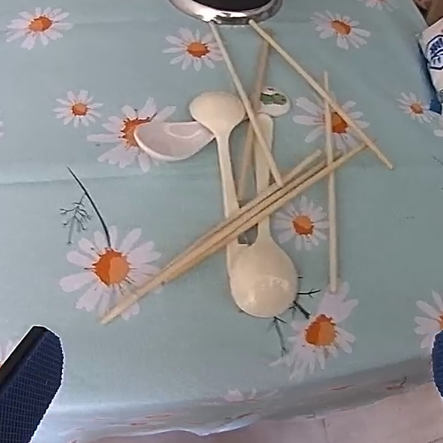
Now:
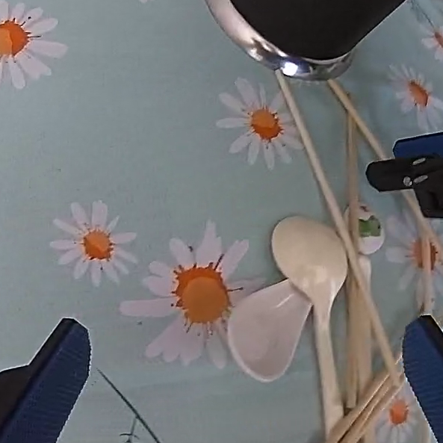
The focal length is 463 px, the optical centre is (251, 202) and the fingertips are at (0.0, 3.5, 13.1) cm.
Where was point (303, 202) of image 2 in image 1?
[219, 85]
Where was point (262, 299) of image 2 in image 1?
[174, 129]
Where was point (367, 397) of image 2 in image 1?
[260, 196]
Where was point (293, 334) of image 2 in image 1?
[197, 147]
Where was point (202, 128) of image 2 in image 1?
[152, 53]
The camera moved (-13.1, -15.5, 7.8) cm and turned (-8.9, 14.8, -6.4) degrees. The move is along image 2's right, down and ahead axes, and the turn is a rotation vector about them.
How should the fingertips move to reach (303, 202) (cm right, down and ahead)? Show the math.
Match in image 1: (219, 85)
Lens distortion: small
Without the rotation = (219, 85) rotated by (8.9, -14.8, 6.4) degrees = (108, -14)
Disparity in y = -14 − 202 = -216 px
Pixels from centre = -14 − 202 = -216 px
Depth = (focal length × move down − pixels from centre × move ahead) / disparity = (463 × (-15.5) − (-216) × 7.8) / (-216) = (-7176.5 − (-1684.8)) / (-216) = -5491.7 / (-216) = 25.4 cm
Right of the camera = (x − centre x) × depth / focal length = (303 − 251) × 25.4 / 463 = 2.9 cm
Down from the camera = (y − centre y) × depth / focal length = (202 − 202) × 25.4 / 463 = 0.0 cm
Offset = (right, down, depth) − fingertips = (2.9, 0.0, 25.4) − (0.0, 3.5, 13.1) = (2.9, -3.5, 12.3) cm
Between the fingers? no
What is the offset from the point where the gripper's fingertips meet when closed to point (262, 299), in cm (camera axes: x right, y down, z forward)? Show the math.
Match in image 1: (174, 129)
Lens distortion: small
Without the rotation = (174, 129) rotated by (8.9, -14.8, 6.4) degrees = (51, 27)
Disparity in y = 27 − 299 = -272 px
Pixels from centre = 27 − 202 = -175 px
Depth = (focal length × move down − pixels from centre × move ahead) / disparity = (463 × (-15.5) − (-175) × 7.8) / (-272) = (-7176.5 − (-1365)) / (-272) = -5811.5 / (-272) = 21.4 cm
Right of the camera = (x − centre x) × depth / focal length = (262 − 251) × 21.4 / 463 = 0.5 cm
Down from the camera = (y − centre y) × depth / focal length = (299 − 202) × 21.4 / 463 = 4.5 cm
Offset = (right, down, depth) − fingertips = (0.5, 4.5, 21.4) − (0.0, 3.5, 13.1) = (0.5, 1.0, 8.3) cm
Between the fingers? no
